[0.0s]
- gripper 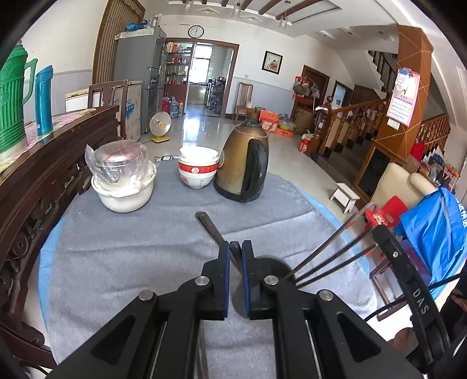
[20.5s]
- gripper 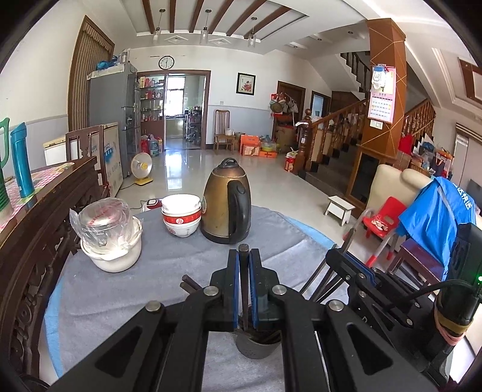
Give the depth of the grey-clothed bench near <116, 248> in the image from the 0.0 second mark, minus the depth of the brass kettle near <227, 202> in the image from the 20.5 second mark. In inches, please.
-6.5 in

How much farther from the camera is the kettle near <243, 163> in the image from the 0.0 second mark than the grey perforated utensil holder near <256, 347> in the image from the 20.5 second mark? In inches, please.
10.2 in

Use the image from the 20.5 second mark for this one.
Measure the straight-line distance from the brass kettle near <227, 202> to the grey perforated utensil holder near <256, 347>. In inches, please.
13.9 in

